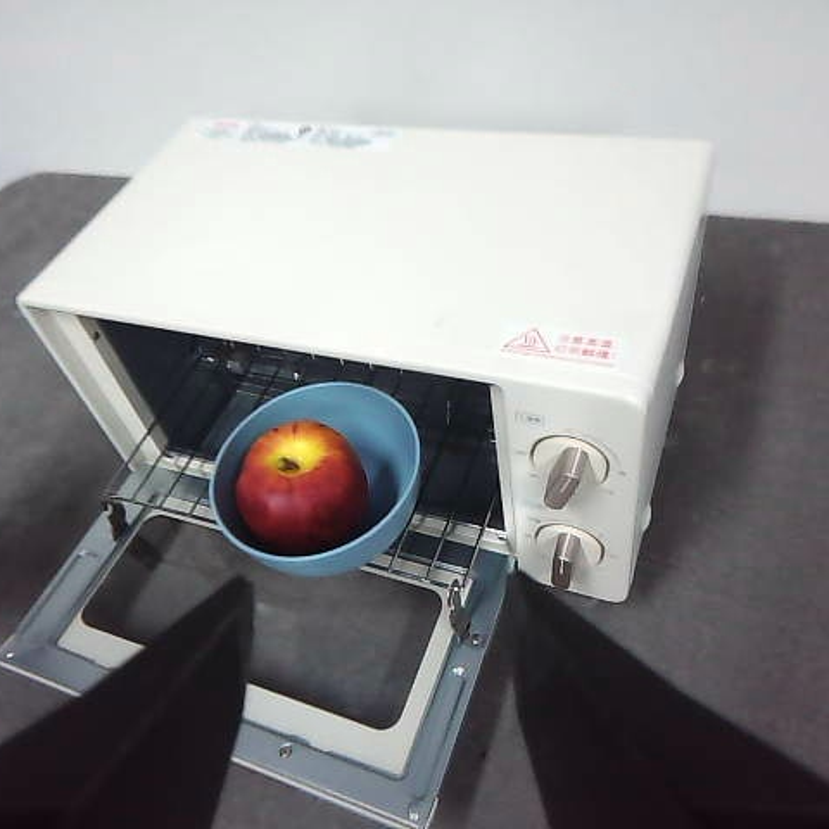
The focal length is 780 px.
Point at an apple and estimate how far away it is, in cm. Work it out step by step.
Pixel: (301, 491)
Endpoints: (244, 517), (358, 460)
Apparent size = sqrt((358 - 244)^2 + (517 - 460)^2) = 127 px
Actual size ≈ 6.6 cm
Depth = focal length * actual size / apparent size = 780 * 6.6 / 127 = 40.5 cm
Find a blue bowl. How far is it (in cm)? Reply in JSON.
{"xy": [382, 432], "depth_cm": 43.8}
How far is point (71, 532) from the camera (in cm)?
59.5
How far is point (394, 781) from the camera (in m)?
0.439
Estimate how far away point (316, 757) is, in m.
0.454
